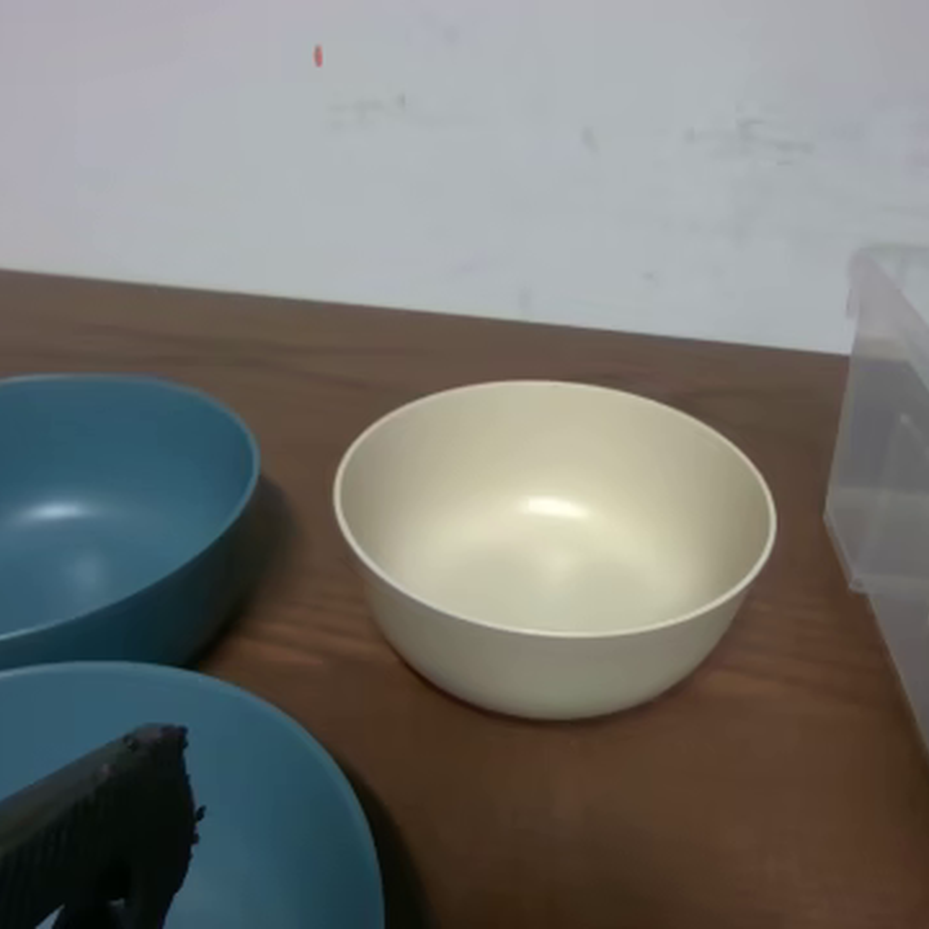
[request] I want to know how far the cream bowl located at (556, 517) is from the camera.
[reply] 0.399 m.
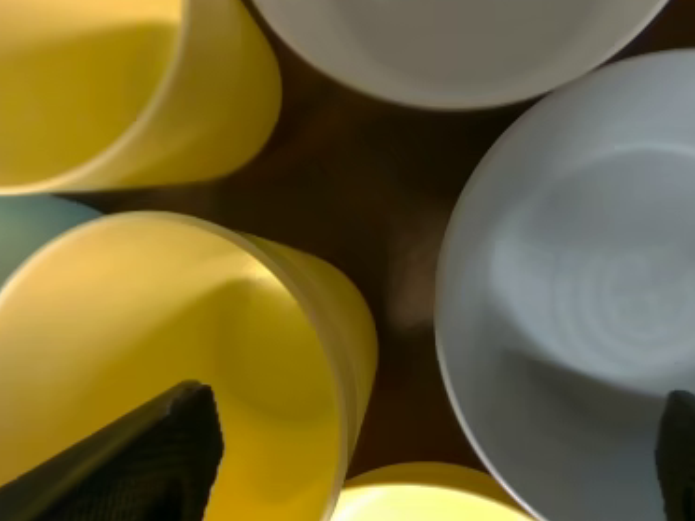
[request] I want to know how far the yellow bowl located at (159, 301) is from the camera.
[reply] 0.159 m.
